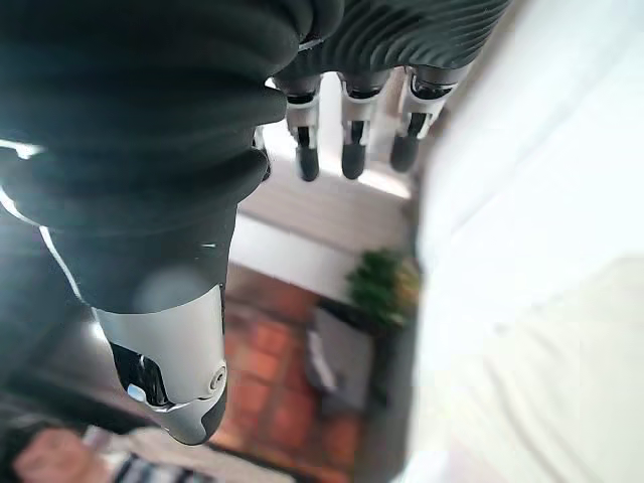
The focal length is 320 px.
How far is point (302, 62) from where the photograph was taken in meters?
0.09

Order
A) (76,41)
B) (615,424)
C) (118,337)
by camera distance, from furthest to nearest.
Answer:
(615,424) > (118,337) > (76,41)

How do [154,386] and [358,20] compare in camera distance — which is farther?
[154,386]

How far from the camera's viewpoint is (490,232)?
2.669 feet

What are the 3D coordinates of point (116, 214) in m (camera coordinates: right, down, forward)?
(-0.031, -0.007, 0.052)

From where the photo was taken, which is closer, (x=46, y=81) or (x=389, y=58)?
(x=46, y=81)

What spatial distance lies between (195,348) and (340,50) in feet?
0.30

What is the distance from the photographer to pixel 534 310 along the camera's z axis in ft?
1.92

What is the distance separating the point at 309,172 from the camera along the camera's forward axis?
0.23 m

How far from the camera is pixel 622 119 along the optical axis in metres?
0.53

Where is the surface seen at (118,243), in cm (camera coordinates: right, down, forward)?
(-3.6, -0.2, 6.1)

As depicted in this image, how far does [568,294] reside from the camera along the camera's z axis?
20.74 inches

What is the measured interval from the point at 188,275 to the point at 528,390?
2.149 ft

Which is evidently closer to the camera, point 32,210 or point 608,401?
point 32,210

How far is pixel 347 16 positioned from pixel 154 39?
5.4 cm

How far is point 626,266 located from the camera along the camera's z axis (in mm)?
445

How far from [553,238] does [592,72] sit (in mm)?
346

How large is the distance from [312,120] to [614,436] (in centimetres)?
53.8

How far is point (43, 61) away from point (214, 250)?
42 millimetres

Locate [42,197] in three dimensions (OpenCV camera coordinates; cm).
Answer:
(-4.1, -0.9, 5.0)

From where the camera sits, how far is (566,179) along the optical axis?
612mm

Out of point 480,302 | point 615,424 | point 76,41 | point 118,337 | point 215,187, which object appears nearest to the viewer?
point 76,41

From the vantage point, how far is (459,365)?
30.23 inches
